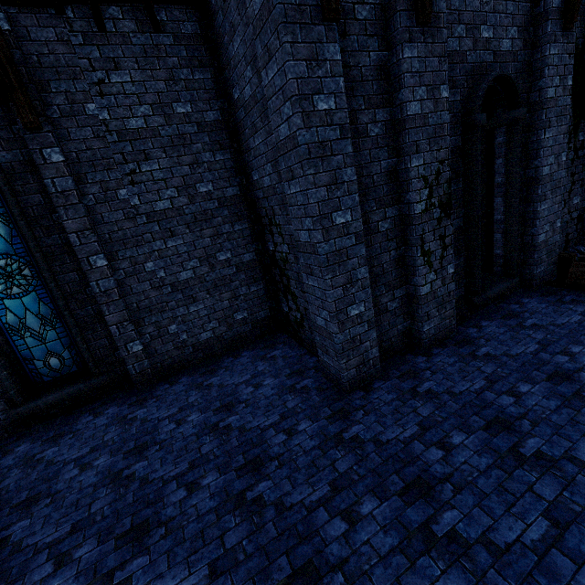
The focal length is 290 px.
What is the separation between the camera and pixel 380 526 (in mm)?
3037

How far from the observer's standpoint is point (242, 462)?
13.6ft

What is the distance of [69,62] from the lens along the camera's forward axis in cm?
507

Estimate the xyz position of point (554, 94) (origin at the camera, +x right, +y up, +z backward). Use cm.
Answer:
(536, 405, -598)

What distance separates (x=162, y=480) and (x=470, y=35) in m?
8.70

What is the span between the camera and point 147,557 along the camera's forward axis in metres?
3.22

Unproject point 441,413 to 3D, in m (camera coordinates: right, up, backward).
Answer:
(2.15, -1.75, -4.23)

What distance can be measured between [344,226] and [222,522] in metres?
4.10

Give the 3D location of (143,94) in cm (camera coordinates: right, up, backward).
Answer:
(-287, 381, -562)

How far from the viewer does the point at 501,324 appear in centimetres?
605

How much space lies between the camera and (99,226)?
18.8 ft

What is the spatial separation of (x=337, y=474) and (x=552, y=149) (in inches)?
309

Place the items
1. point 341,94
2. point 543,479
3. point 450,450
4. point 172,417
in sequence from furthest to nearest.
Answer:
point 172,417, point 341,94, point 450,450, point 543,479

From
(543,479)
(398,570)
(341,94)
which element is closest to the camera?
(398,570)

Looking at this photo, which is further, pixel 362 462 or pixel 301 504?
pixel 362 462

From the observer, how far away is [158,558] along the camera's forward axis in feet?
10.4

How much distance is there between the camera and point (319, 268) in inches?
175

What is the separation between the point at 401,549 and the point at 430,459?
1117 millimetres

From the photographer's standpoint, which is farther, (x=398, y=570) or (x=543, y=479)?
(x=543, y=479)

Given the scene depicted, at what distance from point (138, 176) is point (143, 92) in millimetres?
1561

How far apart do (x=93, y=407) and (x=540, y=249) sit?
35.3 feet

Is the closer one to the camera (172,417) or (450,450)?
(450,450)

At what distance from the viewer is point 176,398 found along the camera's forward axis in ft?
19.6
